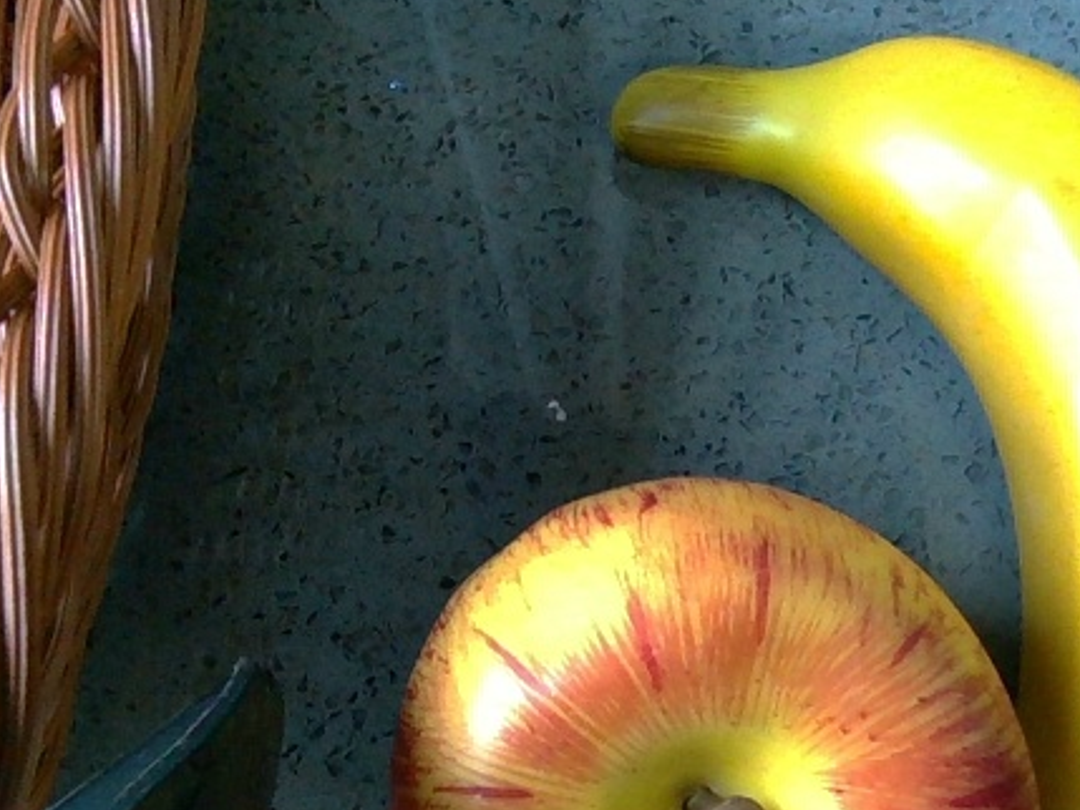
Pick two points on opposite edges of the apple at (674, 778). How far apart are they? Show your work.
Physical size ≈ 6.4 cm
Endpoints: (393, 778), (1033, 778)
Apparent size = 1033 - 393 = 640 px
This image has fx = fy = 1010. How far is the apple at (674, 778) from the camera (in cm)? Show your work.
Depth = focal length * physical size / apparent size = 1010 * 6.4 / 640 = 10.1 cm
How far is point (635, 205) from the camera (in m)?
0.172
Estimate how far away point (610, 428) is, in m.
0.165
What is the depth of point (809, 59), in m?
0.176
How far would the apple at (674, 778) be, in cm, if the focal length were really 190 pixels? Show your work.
Depth = focal length * physical size / apparent size = 190 * 6.4 / 640 = 1.9 cm
